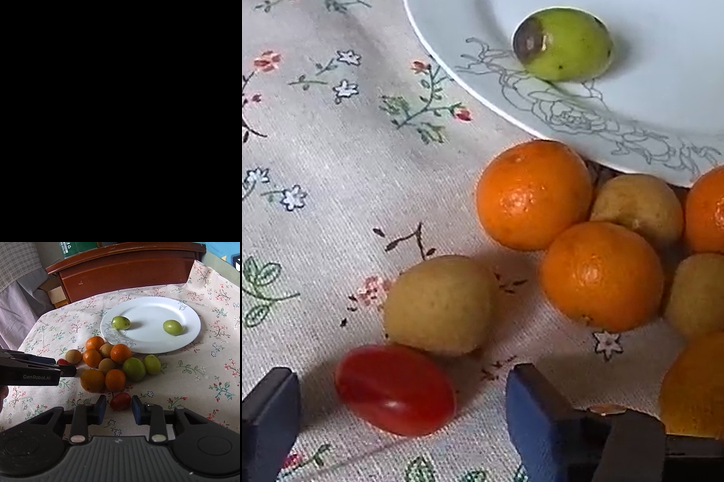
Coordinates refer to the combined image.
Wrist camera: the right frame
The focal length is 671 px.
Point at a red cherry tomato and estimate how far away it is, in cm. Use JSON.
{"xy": [396, 391], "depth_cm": 15.5}
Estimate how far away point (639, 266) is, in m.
0.167
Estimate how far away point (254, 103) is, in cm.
23.2
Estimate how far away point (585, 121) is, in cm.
21.6
